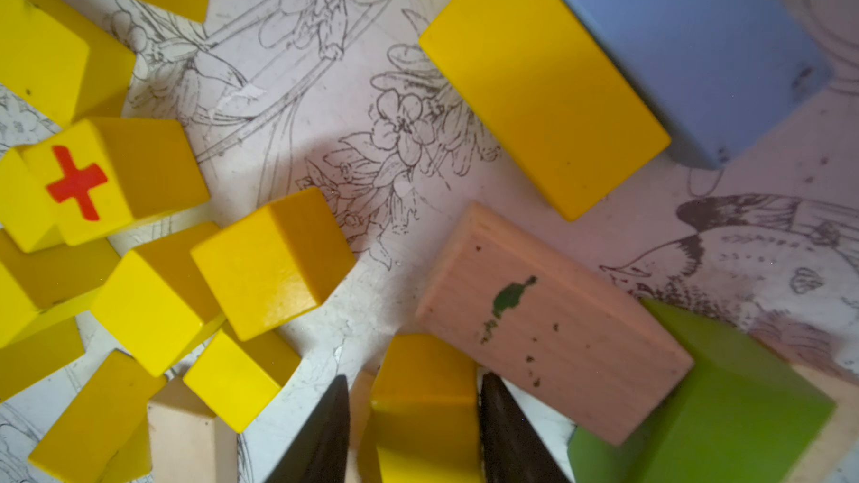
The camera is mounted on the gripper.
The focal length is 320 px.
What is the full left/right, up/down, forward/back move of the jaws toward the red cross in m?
0.096 meters to the left; 0.054 meters up; 0.022 meters forward
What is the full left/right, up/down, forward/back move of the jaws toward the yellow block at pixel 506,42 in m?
0.022 meters to the right; 0.087 meters up; 0.026 meters forward
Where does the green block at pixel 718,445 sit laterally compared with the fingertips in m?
0.070 meters to the right
